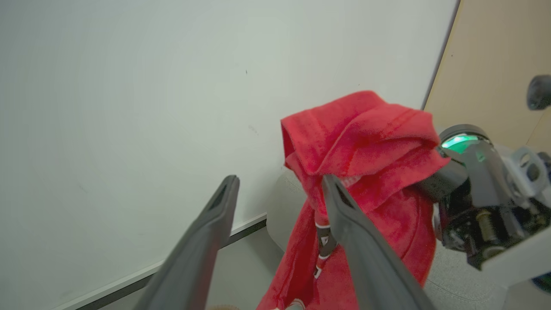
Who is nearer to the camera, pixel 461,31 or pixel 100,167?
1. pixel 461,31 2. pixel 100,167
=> 2
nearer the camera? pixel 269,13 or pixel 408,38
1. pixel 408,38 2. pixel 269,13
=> 2
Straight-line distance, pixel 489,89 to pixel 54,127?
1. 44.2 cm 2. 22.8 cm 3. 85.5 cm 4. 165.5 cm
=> 4
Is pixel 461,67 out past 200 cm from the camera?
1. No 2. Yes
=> 1
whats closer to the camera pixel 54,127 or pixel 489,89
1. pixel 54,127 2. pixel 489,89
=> 1
